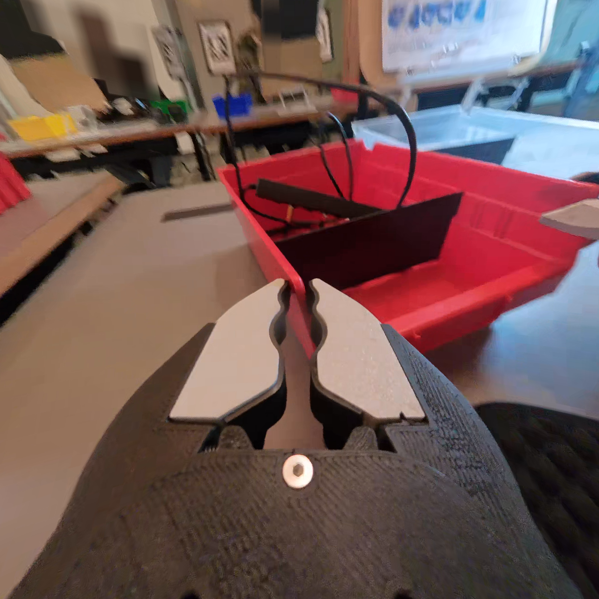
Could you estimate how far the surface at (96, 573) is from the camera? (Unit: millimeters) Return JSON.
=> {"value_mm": 38}
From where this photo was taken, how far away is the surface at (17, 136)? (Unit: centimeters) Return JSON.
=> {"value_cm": 357.6}
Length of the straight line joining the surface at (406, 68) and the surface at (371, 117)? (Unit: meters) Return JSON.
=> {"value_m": 0.957}
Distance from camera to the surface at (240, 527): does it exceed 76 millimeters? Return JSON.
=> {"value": false}
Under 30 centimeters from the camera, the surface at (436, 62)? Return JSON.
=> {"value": false}
